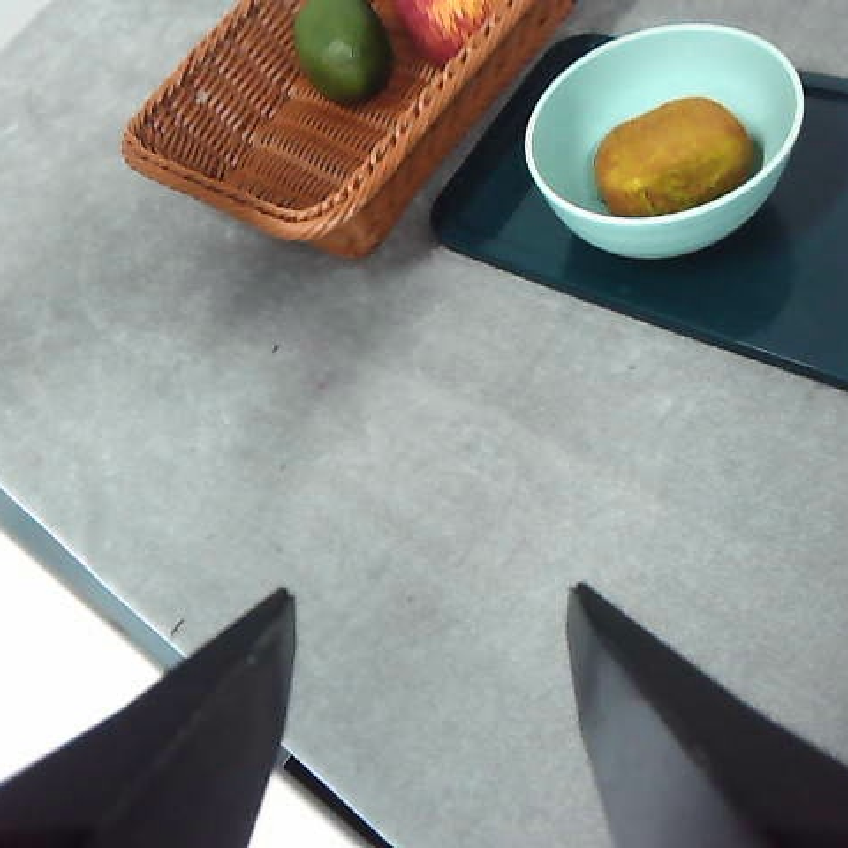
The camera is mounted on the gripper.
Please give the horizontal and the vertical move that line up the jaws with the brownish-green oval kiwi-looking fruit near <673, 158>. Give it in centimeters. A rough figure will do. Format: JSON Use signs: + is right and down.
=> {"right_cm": 11, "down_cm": -5}
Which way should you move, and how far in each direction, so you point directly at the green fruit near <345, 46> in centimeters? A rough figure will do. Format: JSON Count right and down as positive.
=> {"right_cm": -5, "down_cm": -11}
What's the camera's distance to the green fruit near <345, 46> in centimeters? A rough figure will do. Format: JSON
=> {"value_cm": 47}
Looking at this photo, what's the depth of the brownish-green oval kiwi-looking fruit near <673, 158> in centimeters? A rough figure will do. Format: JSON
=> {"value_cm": 36}
